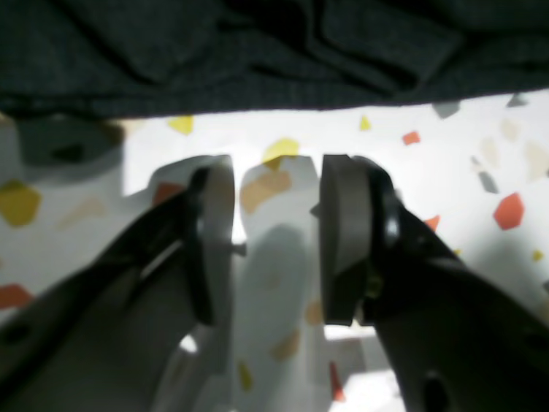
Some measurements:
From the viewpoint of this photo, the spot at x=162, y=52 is 11.1cm away.
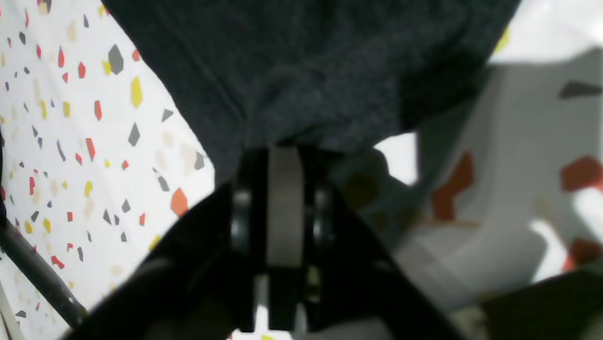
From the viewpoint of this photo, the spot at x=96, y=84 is 23.1cm away.
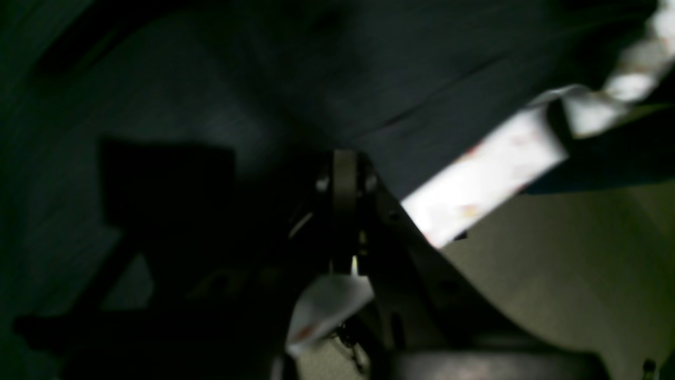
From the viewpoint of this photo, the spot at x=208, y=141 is 12.3cm away.
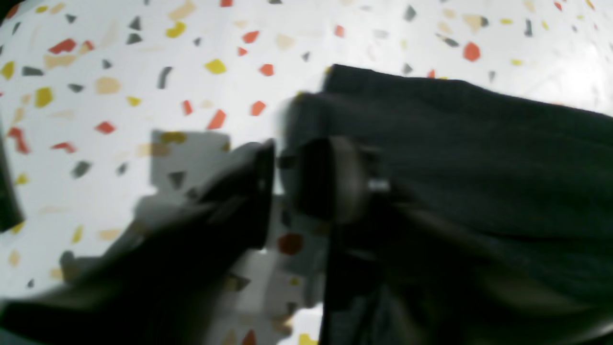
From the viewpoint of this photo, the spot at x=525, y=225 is 14.5cm away.
